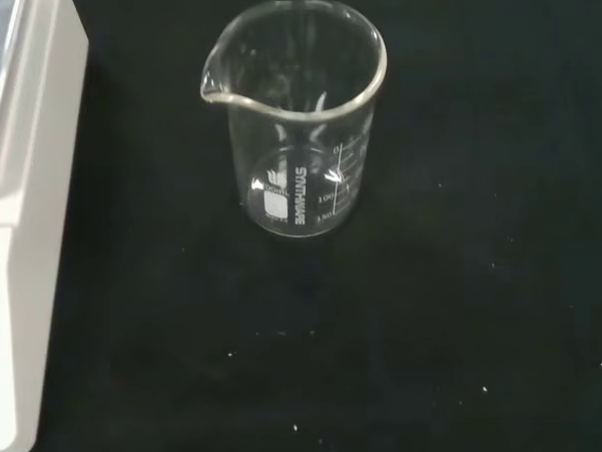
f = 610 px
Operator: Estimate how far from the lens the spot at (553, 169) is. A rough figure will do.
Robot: 0.33 m
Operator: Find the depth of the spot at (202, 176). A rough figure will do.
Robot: 0.33 m
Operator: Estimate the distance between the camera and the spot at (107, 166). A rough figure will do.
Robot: 0.33 m
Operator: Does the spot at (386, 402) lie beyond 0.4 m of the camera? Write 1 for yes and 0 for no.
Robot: 0
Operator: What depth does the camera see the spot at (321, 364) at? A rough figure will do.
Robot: 0.28 m
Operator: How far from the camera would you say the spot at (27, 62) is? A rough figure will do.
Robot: 0.29 m
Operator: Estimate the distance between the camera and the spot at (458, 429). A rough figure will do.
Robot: 0.26 m
